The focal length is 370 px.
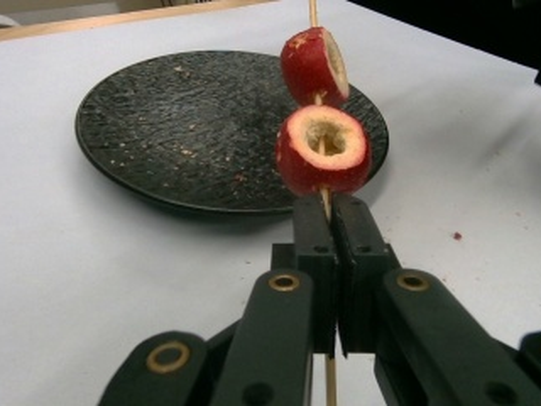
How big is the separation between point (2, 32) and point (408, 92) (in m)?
0.439

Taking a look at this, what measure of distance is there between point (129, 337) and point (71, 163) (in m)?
0.131

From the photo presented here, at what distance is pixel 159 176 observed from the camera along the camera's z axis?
8.23 inches

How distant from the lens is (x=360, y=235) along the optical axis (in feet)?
0.274

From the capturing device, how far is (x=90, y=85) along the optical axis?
0.311 metres

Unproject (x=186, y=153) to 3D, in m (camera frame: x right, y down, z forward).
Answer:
(-0.053, -0.032, 0.238)

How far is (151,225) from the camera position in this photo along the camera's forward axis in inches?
8.02

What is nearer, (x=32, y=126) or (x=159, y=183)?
(x=159, y=183)

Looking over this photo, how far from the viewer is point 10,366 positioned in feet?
0.478

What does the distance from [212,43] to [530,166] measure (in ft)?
1.078

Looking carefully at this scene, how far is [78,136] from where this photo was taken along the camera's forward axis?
0.711ft

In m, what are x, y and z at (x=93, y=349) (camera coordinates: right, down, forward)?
(-0.072, 0.060, 0.153)

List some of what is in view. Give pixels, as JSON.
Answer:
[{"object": "wooden skewer", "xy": [327, 203]}]

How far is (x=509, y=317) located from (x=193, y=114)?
23.6 centimetres

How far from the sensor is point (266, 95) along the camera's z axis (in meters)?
0.303

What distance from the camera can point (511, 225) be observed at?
0.750 feet

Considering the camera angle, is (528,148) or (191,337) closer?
(191,337)

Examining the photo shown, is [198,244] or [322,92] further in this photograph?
[198,244]
